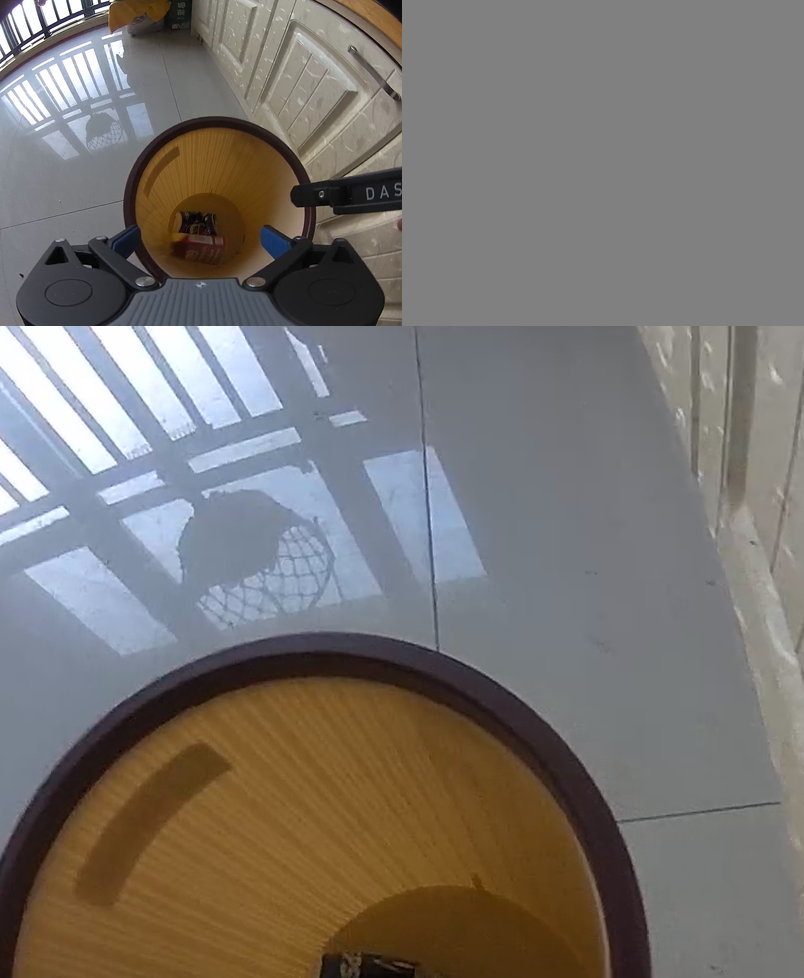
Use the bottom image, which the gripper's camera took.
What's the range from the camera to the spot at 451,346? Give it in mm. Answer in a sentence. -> Measured from the camera, the spot at 451,346 is 773 mm away.
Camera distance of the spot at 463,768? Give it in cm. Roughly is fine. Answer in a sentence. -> Looking through the camera, the spot at 463,768 is about 31 cm away.
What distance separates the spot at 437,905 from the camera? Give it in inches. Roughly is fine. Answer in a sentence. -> The range from the camera to the spot at 437,905 is 18 in.
